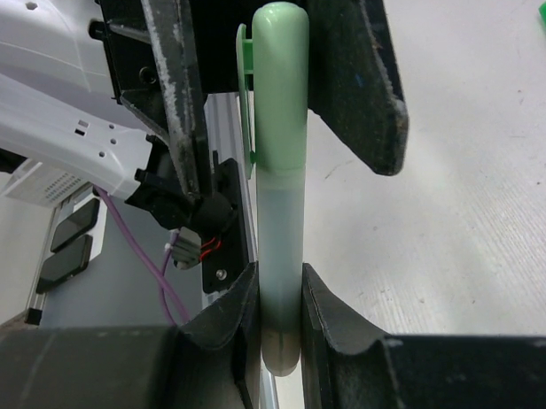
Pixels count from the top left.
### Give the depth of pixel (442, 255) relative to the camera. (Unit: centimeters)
roughly 30.3 centimeters

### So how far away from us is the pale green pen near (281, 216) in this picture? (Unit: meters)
roughly 0.097 meters

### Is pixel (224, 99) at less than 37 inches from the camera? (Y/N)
Y

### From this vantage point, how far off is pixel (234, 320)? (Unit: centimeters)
roughly 8.3 centimeters

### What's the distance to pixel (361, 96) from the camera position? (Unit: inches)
roughly 2.7 inches

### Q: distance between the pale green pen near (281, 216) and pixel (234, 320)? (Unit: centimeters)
roughly 3.1 centimeters

